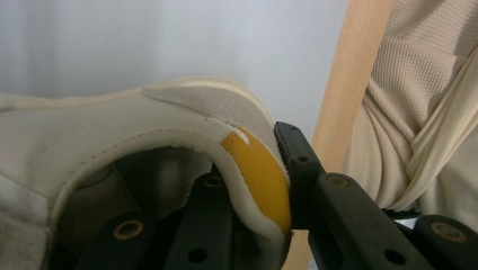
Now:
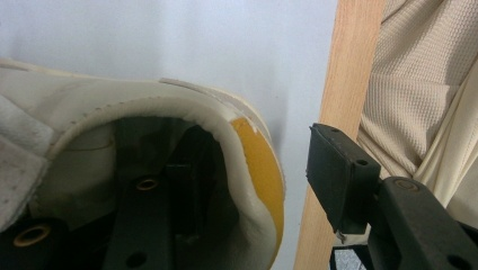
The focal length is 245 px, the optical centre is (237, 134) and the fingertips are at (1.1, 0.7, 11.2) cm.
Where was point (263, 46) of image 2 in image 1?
out of view
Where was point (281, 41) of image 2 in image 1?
out of view
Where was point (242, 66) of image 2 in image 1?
out of view
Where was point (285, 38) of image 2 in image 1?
out of view
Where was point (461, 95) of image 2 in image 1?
[468, 66]
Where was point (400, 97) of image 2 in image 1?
[410, 63]
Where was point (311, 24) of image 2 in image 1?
out of view
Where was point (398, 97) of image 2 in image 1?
[408, 63]
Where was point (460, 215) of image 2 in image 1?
[449, 183]
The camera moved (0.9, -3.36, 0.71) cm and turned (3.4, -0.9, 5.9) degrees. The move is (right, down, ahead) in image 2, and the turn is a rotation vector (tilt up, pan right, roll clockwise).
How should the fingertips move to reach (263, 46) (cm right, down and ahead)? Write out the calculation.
Same point in image 1: out of view, so can't triangulate
Estimated depth ≈ 12.6 cm
Right of the camera = (x − centre x) × depth / focal length = (263 − 237) × 12.6 / 245 = 1.3 cm
Down from the camera = (y − centre y) × depth / focal length = (46 − 134) × 12.6 / 245 = -4.5 cm
Offset = (right, down, depth) − fingertips = (1.3, -4.5, 12.6) − (1.1, 0.7, 11.2) = (0.2, -5.2, 1.4) cm
Would closing now pinch that exact spot? no
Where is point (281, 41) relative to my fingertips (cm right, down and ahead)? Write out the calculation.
Same point in image 1: out of view, so can't triangulate
Estimated depth ≈ 12.7 cm
Right of the camera = (x − centre x) × depth / focal length = (281 − 237) × 12.7 / 245 = 2.3 cm
Down from the camera = (y − centre y) × depth / focal length = (41 − 134) × 12.7 / 245 = -4.8 cm
Offset = (right, down, depth) − fingertips = (2.3, -4.8, 12.7) − (1.1, 0.7, 11.2) = (1.2, -5.5, 1.5) cm
Would closing now pinch that exact spot? no
